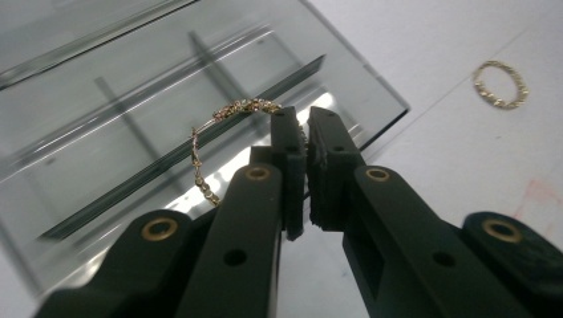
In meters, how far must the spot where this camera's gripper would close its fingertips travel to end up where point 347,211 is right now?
0.033

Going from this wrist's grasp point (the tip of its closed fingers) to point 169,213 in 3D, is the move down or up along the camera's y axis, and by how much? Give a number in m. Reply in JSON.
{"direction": "down", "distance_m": 0.018}

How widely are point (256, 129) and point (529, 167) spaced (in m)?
0.200

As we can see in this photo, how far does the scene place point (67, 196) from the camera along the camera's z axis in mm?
155

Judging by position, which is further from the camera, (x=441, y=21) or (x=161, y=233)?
(x=441, y=21)

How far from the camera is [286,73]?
203 mm

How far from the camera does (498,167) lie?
0.671 feet

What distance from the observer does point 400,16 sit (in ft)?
0.789

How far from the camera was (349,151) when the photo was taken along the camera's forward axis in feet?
0.276

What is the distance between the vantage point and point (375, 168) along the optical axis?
8.2 centimetres

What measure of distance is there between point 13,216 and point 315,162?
16.1 centimetres

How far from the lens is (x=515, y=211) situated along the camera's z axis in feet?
0.640

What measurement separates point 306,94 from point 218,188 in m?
0.087

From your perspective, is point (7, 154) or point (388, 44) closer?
point (7, 154)

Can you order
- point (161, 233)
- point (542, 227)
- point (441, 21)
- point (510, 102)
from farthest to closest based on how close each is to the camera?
point (441, 21) → point (510, 102) → point (542, 227) → point (161, 233)

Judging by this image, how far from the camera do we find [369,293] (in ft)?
0.233

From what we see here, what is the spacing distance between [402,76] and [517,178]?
0.358ft

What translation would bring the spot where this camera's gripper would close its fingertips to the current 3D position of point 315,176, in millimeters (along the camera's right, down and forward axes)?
(6, 10, -15)

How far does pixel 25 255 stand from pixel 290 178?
14.7cm

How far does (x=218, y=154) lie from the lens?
6.90 inches

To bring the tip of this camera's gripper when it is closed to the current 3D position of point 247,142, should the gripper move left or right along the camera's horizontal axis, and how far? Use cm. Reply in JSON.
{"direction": "left", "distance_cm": 2.6}

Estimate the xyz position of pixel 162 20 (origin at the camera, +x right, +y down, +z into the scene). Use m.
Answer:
(-0.083, -0.097, 0.200)

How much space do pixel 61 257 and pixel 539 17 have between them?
0.412m

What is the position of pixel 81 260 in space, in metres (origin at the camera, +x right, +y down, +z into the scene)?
(-0.102, 0.052, 0.145)

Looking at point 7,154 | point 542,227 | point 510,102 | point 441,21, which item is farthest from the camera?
point 441,21

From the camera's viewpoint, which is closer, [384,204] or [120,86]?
[384,204]

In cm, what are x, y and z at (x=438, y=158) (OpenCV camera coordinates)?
(10.9, -0.1, 19.9)
